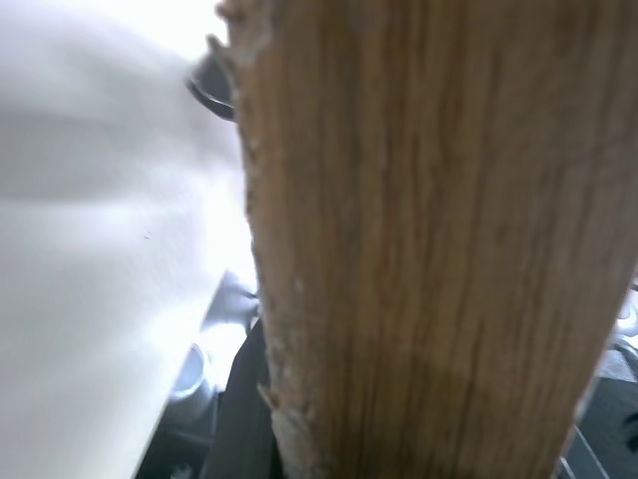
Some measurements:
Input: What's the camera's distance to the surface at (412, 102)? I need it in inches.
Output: about 1.6 in
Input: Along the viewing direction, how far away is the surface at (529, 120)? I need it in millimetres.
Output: about 40 mm
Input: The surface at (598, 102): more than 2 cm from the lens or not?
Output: yes
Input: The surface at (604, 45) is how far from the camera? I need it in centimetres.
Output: about 3.8 cm
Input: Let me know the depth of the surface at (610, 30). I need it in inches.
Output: about 1.5 in
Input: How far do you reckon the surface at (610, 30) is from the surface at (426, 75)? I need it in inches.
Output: about 0.7 in
